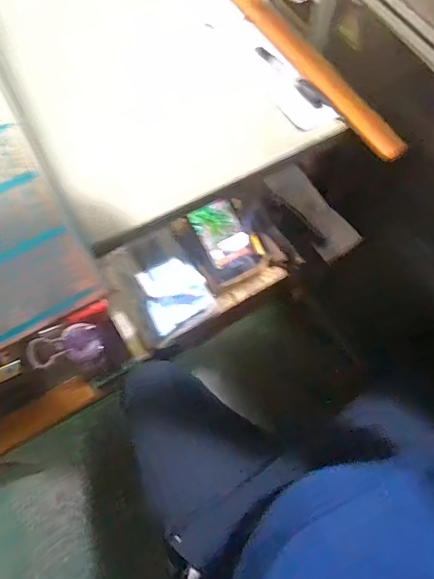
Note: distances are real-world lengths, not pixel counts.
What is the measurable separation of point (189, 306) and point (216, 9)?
44.2cm

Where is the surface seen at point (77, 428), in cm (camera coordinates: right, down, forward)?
(-38.2, 38.0, 116.1)

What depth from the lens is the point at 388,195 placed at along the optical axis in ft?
2.202

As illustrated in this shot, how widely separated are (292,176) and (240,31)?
22.8cm

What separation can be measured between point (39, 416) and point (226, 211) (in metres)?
0.799

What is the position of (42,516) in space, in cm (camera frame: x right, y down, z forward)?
(-43.9, 57.1, 107.3)

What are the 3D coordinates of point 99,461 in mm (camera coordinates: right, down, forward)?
(-327, 481, 1180)

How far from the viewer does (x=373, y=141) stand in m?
0.477

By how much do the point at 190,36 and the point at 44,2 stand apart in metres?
0.234

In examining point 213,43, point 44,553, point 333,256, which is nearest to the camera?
point 213,43

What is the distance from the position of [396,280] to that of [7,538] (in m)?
1.073

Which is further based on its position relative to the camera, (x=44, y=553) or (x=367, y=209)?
(x=44, y=553)

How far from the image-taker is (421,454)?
521mm

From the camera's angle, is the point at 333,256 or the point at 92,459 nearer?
the point at 333,256

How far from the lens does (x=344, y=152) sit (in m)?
0.686

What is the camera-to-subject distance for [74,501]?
1.110 metres

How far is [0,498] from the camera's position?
104.5 centimetres

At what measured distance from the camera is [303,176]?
0.678 m

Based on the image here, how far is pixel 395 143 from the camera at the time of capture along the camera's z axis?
1.540ft

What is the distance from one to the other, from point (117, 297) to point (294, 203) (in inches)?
13.20

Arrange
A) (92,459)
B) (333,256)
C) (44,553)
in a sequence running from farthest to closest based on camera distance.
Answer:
(92,459) > (44,553) > (333,256)

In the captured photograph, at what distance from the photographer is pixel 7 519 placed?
41.08 inches
